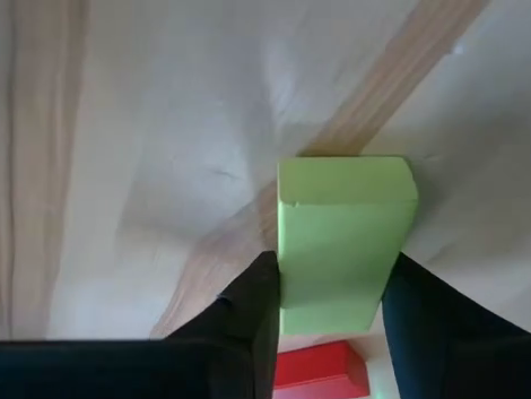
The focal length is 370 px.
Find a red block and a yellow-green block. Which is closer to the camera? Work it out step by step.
Red block: pixel (321, 372), depth: about 15.3 cm
Yellow-green block: pixel (346, 196), depth: about 7.7 cm
Comparison: 7.7 < 15.3
Closer: yellow-green block
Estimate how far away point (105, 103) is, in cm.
7.3
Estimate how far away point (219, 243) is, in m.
0.106
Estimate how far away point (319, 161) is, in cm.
8.2
